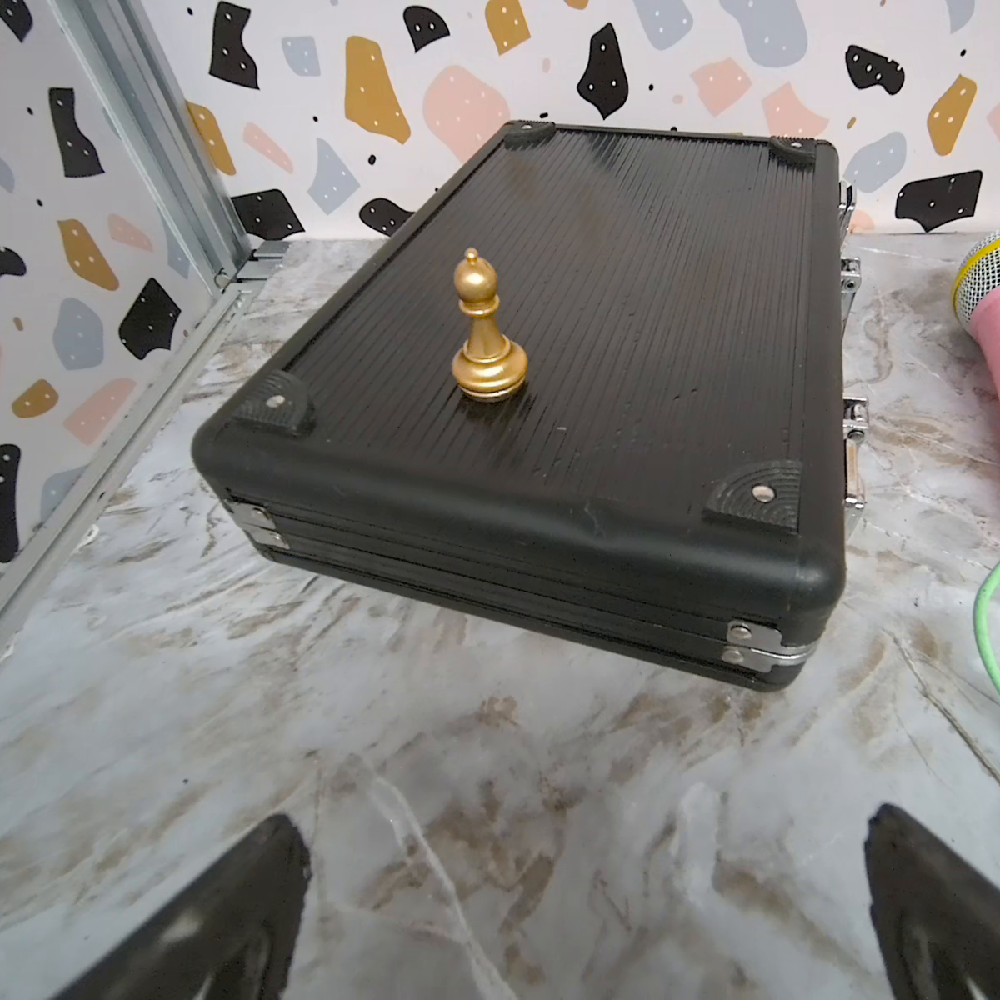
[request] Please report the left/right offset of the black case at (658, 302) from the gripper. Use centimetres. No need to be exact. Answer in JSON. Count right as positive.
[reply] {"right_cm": 3}
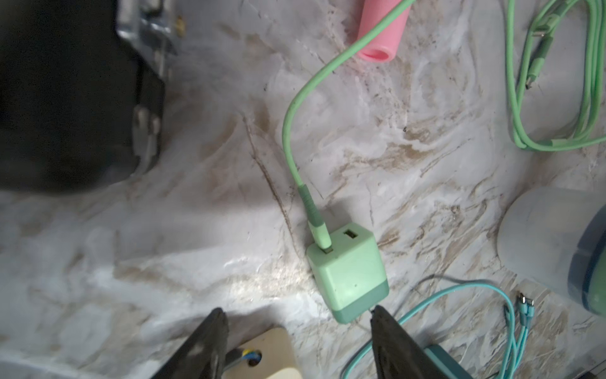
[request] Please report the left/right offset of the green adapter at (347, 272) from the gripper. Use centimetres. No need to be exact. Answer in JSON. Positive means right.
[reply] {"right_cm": 3}
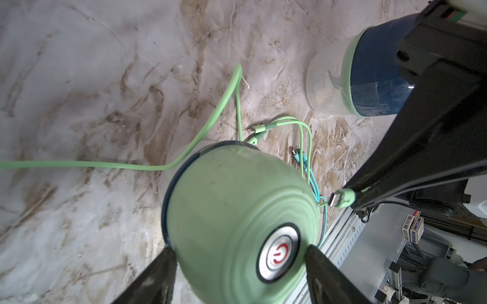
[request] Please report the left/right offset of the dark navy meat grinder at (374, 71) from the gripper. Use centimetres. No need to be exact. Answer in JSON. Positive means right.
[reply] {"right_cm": 13}
